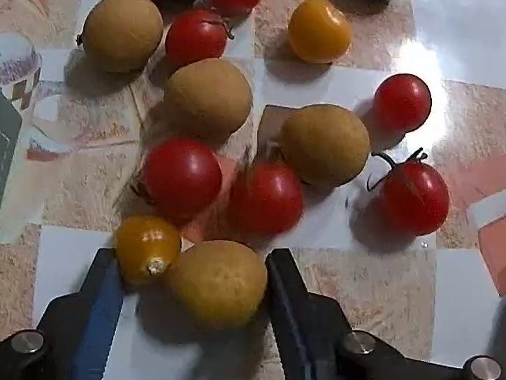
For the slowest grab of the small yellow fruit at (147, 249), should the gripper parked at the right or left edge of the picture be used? right
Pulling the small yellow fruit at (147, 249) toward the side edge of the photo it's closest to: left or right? left
